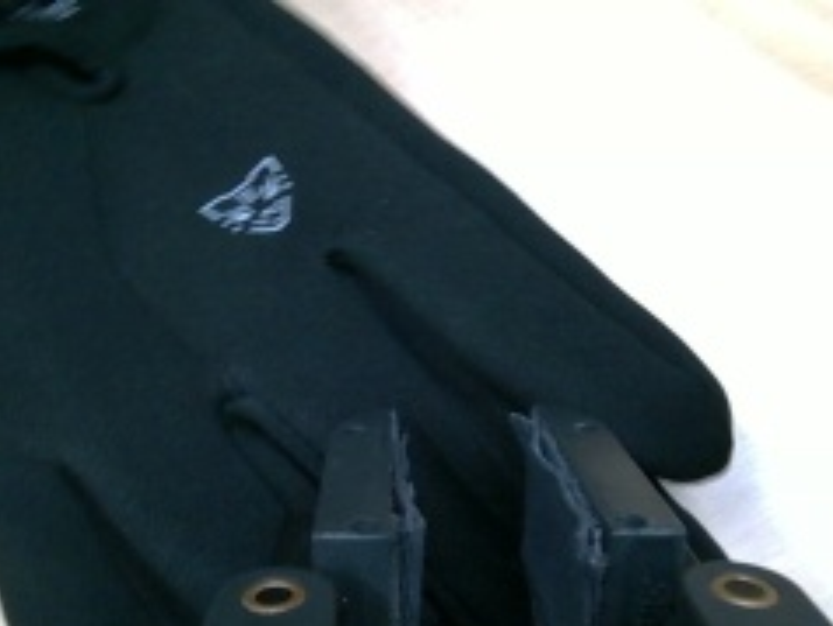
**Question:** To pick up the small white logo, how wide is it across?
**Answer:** 15 millimetres

